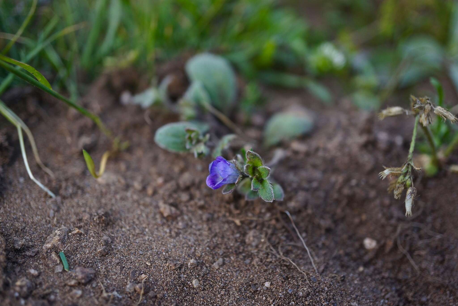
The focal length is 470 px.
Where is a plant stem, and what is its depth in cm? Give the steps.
Position in the image: (413, 140)
Edge pixels: (409, 161), (417, 114)
Size in the image = sqrt((417 - 409)**2 + (161 - 114)**2) = 48 px
Physical size ~ 1.5 cm
Depth = focal length * physical size / size in the image = 470 * 1.5 / 48 = 14.7 cm
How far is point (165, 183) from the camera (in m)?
0.176
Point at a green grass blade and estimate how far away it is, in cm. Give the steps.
Position in the image: (90, 163)
Edge pixels: (83, 148), (96, 178)
Size in the image = sqrt((96 - 83)**2 + (178 - 148)**2) = 33 px
Physical size ~ 1.1 cm
Depth = focal length * physical size / size in the image = 470 * 1.1 / 33 = 15.7 cm
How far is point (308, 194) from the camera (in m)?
0.174
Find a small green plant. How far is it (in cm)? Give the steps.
Position in the image: (244, 176)
Edge pixels: (208, 165), (282, 188)
Size in the image = sqrt((282 - 208)**2 + (188 - 165)**2) = 77 px
Physical size ~ 2.5 cm
Depth = focal length * physical size / size in the image = 470 * 2.5 / 77 = 15.3 cm
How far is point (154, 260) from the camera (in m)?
0.148
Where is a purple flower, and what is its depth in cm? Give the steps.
Position in the image: (221, 173)
Edge pixels: (206, 182), (235, 165)
Size in the image = sqrt((235 - 206)**2 + (182 - 165)**2) = 34 px
Physical size ~ 1.1 cm
Depth = focal length * physical size / size in the image = 470 * 1.1 / 34 = 15.2 cm
